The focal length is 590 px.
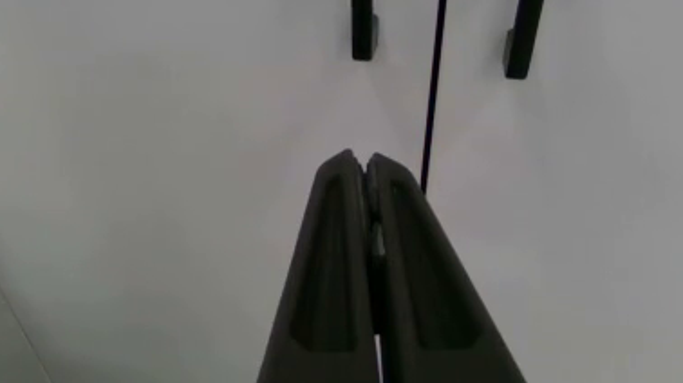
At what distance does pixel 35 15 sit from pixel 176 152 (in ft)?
0.403

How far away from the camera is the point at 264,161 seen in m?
0.402

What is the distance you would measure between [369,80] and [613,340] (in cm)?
28.4

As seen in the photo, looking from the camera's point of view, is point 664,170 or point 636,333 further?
point 636,333

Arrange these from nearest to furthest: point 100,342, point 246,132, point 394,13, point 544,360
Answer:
1. point 394,13
2. point 246,132
3. point 544,360
4. point 100,342

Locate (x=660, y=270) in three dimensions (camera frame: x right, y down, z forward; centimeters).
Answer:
(21.7, 5.4, 40.7)

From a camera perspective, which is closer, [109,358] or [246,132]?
[246,132]

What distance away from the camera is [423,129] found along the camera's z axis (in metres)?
0.366

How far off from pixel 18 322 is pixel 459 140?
0.499 metres

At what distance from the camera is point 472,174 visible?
382 millimetres

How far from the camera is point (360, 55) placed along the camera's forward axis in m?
0.315

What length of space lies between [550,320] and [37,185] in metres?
0.414

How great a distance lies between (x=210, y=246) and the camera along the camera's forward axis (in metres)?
0.466

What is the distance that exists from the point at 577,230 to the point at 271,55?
230mm

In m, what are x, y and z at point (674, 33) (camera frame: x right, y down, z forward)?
(0.171, -0.081, 0.307)

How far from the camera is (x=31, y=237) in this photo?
19.83 inches

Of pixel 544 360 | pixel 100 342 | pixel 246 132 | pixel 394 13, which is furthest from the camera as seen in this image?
pixel 100 342

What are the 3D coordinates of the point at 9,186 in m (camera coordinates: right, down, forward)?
(-0.268, -0.004, 0.466)

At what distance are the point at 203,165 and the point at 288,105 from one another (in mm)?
85

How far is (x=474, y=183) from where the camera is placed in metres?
0.387

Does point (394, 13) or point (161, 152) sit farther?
point (161, 152)

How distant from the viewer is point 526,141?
1.187ft

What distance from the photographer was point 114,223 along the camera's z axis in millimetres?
470
